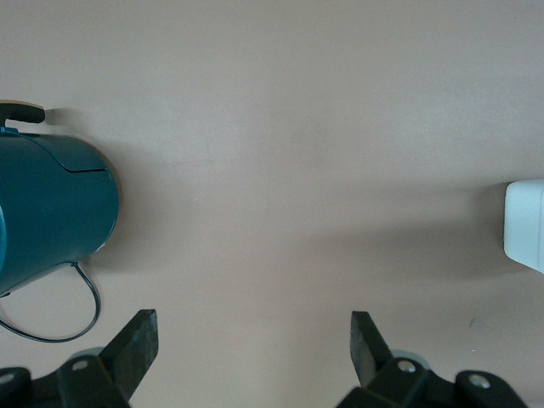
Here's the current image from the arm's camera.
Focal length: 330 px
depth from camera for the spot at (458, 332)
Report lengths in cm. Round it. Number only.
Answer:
62
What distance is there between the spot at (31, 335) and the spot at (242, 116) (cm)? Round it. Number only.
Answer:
59
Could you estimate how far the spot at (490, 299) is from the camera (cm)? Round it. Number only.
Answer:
61
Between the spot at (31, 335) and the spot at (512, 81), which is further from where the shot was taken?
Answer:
spot at (31, 335)
